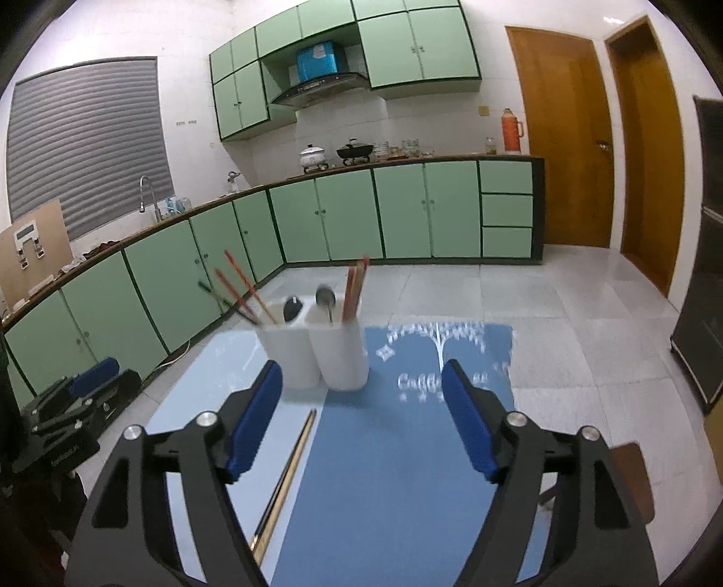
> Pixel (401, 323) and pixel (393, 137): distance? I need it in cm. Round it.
That's roughly 165 cm.
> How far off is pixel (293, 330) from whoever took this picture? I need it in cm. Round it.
The depth is 34 cm.
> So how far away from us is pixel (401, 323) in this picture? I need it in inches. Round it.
About 56 in.
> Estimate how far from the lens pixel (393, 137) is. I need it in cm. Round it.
I'd say 209 cm.
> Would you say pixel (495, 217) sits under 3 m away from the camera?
Yes.
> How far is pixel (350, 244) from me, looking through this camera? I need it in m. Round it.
Roughly 2.15 m from the viewpoint.
